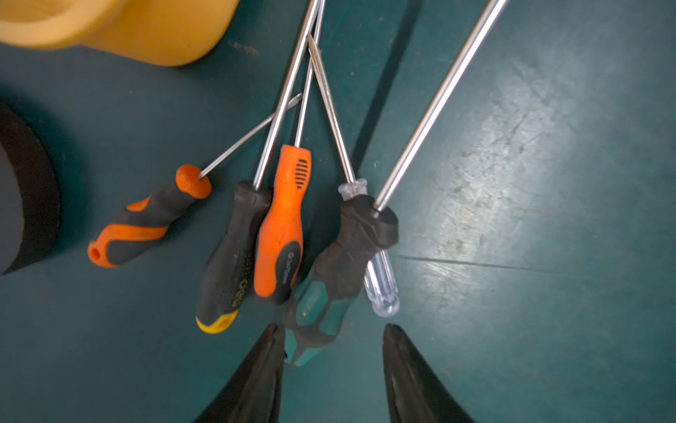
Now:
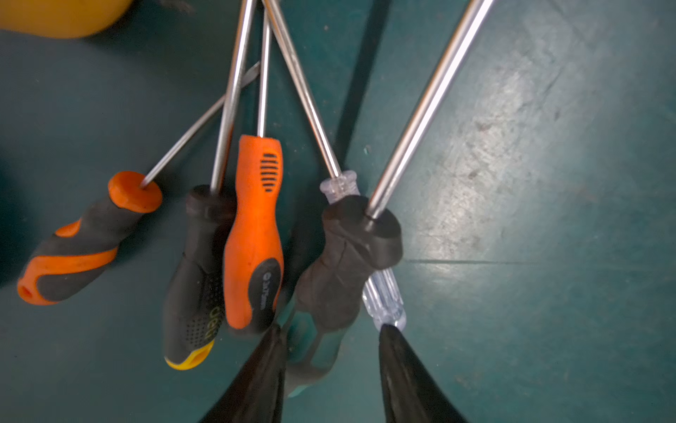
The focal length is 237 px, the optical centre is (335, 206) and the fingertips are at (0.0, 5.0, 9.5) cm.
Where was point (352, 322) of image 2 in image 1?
[356, 296]
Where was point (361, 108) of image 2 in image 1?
[373, 132]
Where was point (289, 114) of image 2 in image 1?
[319, 133]
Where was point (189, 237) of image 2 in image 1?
[233, 219]
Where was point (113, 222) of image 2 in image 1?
[174, 203]
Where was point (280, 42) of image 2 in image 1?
[318, 80]
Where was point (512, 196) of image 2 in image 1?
[488, 210]
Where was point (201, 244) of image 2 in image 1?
[242, 225]
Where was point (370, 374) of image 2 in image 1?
[372, 365]
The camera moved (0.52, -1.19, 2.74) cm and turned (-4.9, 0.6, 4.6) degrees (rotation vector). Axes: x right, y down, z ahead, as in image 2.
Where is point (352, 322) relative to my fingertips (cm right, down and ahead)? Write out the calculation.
Match in image 1: (356, 296)
Lens distortion: small
Corrected for the turn = (356, 296) rotated by (4.9, -0.6, -4.6) degrees = (359, 272)
Shift in y = 272 - 322 = -50 px
Pixels from centre = 272 - 206 = 66 px
Depth = (focal length × move down - pixels from centre × move ahead) / shift = (237 × (-1.19) - 66 × 2.74) / (-50) = (-282.03 - 180.84) / (-50) = -462.87 / (-50) = 9.3 cm
Right of the camera ≈ 0.7 cm
Down from the camera ≈ 4.2 cm
Offset = (right, down, depth) - fingertips = (0.7, 4.2, 9.3) - (0.0, 5.0, 9.5) = (0.7, -0.8, -0.2) cm
Between the fingers? yes
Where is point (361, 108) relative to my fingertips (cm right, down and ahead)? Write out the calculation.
Match in image 1: (373, 132)
Lens distortion: small
Corrected for the turn = (373, 132) rotated by (4.9, -0.6, -4.6) degrees = (365, 106)
Shift in x = 365 - 361 = 4 px, too small to triangulate
Estimated depth ≈ 9.5 cm
Right of the camera ≈ 1.0 cm
Down from the camera ≈ -3.7 cm
Offset = (right, down, depth) - fingertips = (1.0, -3.7, 9.5) - (0.0, 5.0, 9.5) = (1.0, -8.7, 0.0) cm
Between the fingers? no
